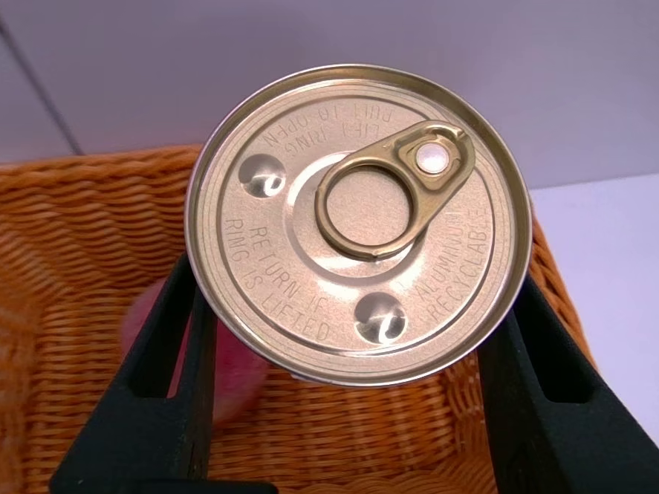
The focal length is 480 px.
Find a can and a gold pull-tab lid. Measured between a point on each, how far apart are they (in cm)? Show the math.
Can: pixel (358, 209), depth: about 9.4 cm
Gold pull-tab lid: pixel (424, 154), depth: about 9.6 cm
Difference in the image plane: about 1.7 cm
Depth difference = 9.6 - 9.4 = 0.2 cm
Straight-line distance = sqrt(difference in the image plane^2 + depth difference^2) = sqrt(1.7^2 + 0.2^2) = 1.7 cm
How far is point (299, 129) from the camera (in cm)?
10.2
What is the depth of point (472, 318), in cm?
9.3
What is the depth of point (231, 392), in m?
0.219
